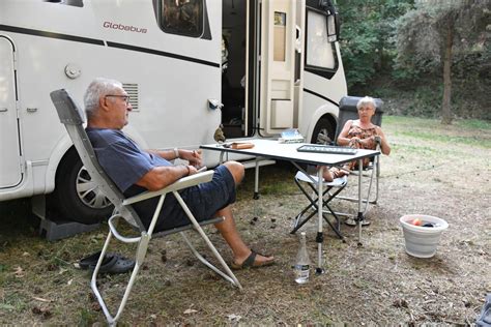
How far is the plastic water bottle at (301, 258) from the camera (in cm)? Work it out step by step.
Edge pixels: (301, 231), (301, 284)
Actual size ≈ 30.0 cm
Apparent size = 284 - 231 = 53 px
Focal length ≈ 420 px
Distance = focal length · actual size / apparent size = 420 · 30.0 / 53 = 237.7 cm
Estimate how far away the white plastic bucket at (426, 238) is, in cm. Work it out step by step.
Edge pixels: (399, 224), (448, 224)
Actual size ≈ 31.6 cm
Apparent size = 448 - 399 = 49 px
Distance = focal length · actual size / apparent size = 420 · 31.6 / 49 = 270.9 cm
